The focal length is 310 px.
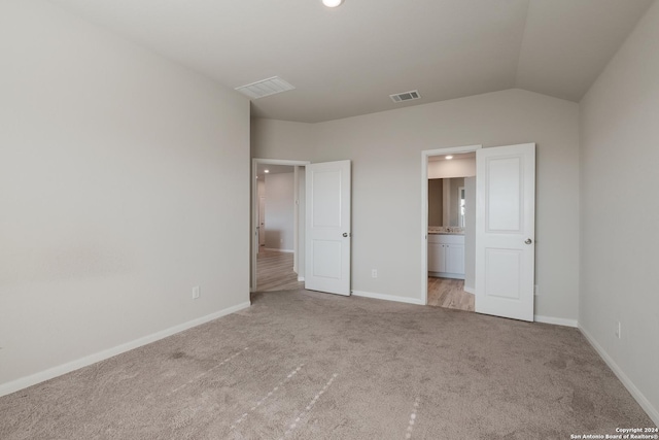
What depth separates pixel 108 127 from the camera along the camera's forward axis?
2539 millimetres

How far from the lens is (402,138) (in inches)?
170

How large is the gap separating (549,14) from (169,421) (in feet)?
11.8

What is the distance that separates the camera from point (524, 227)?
3445 mm

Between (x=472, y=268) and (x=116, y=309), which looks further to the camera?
(x=472, y=268)

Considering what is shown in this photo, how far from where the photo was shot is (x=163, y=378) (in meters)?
2.22

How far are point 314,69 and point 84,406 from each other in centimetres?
331

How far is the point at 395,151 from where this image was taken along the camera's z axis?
4371 millimetres

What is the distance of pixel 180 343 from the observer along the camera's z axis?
2832mm

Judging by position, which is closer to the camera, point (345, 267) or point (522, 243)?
point (522, 243)

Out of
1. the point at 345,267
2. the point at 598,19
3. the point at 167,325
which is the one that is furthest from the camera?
the point at 345,267

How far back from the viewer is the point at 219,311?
3596mm

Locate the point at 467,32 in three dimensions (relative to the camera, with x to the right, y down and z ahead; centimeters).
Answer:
(114, -154, 252)

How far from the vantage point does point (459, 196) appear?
22.3 feet

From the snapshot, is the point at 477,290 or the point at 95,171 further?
the point at 477,290

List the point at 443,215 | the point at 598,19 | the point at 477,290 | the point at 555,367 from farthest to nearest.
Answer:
1. the point at 443,215
2. the point at 477,290
3. the point at 555,367
4. the point at 598,19

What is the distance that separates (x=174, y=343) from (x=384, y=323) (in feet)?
7.01

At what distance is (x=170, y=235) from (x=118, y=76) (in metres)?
1.46

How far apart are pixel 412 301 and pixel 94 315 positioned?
11.6 ft

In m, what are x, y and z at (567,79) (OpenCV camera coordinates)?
(2.27, -1.34, 2.91)

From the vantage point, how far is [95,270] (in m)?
2.46

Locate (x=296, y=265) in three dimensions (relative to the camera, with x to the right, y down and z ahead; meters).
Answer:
(-0.68, 0.92, 6.21)

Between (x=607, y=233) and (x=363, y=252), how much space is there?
109 inches
